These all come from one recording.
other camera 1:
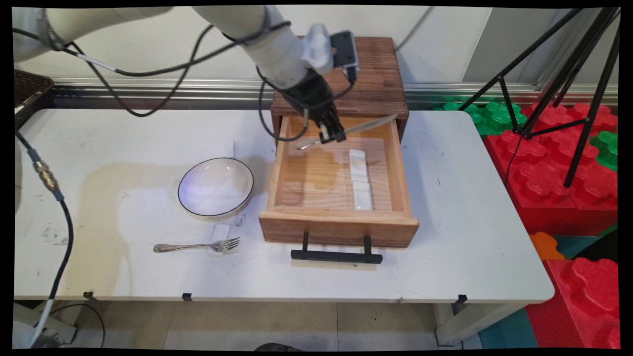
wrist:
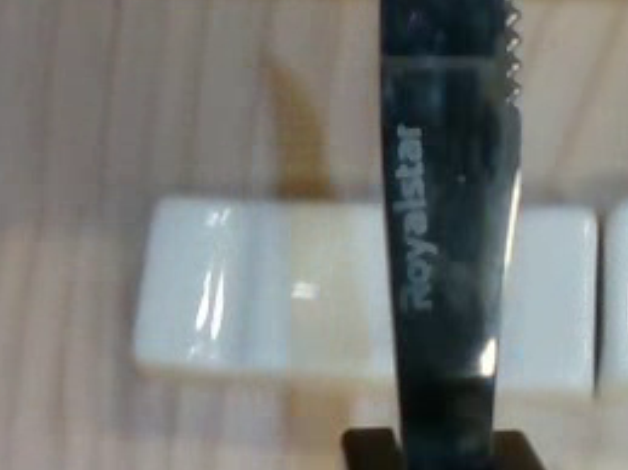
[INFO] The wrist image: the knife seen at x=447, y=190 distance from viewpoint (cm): 17
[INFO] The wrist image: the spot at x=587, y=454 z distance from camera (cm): 36
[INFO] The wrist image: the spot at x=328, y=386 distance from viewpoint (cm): 36
